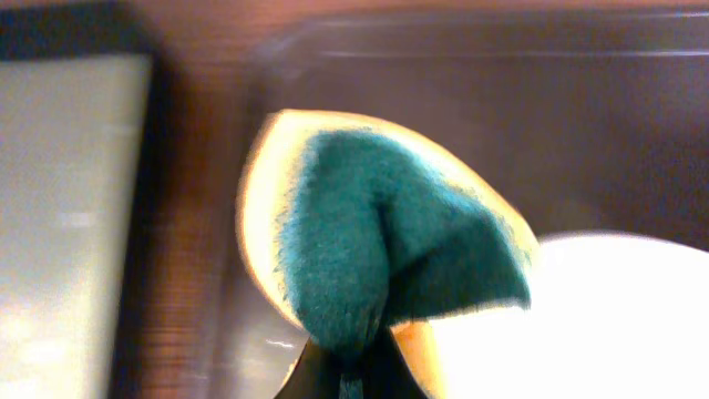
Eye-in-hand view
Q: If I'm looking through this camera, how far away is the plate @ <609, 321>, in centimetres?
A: 15.6 cm
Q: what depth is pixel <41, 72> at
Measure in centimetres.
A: 23.3 cm
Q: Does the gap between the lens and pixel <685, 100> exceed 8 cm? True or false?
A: true
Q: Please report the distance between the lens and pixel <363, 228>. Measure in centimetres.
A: 7.9 cm
